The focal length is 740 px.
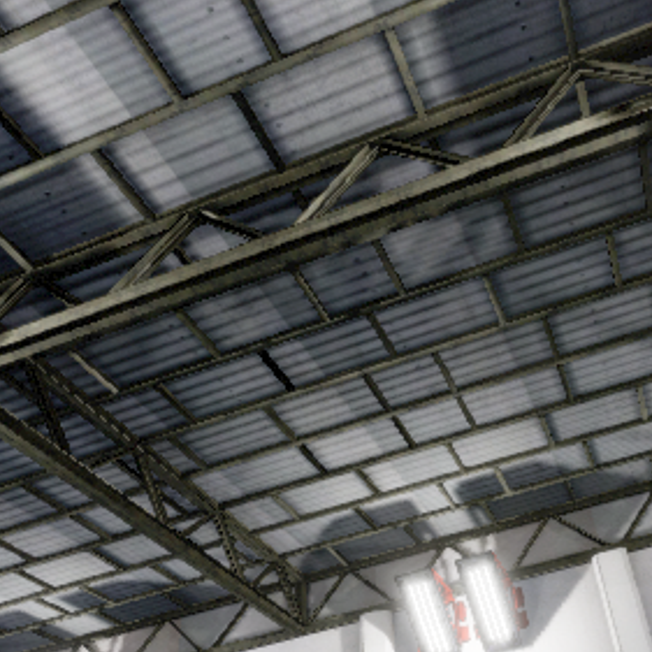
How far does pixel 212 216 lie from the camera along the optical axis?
7.62m

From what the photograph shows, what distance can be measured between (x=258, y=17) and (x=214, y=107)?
36.8 inches

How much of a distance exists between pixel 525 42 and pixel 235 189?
9.83ft

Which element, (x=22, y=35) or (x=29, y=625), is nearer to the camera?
(x=22, y=35)

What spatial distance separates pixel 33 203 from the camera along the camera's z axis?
26.0 feet

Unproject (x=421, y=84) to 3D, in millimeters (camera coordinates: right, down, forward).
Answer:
(910, -2081, 6977)

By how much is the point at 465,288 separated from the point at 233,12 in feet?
12.0

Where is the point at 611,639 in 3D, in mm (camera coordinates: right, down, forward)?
(4319, 4752, 10145)

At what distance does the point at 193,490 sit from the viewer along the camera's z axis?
1125cm

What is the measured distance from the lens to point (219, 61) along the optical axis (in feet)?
22.7

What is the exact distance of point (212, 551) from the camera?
12.7 metres

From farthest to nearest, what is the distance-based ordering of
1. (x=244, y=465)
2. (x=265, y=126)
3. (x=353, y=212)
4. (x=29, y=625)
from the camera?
(x=29, y=625), (x=244, y=465), (x=265, y=126), (x=353, y=212)

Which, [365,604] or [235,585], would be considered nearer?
[235,585]

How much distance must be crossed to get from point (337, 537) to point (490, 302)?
5.72 metres

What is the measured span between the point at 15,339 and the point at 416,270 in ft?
13.3

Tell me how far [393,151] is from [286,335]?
9.18ft

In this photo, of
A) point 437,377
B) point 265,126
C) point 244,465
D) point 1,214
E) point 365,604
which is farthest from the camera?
point 365,604

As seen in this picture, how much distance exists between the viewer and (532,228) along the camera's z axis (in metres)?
8.02

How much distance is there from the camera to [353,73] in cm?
693

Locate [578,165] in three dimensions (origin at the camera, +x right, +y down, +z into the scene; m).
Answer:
(2.58, -1.57, 7.49)

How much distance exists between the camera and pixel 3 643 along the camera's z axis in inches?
592

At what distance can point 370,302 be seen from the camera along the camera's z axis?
8761mm

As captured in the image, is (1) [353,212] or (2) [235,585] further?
(2) [235,585]
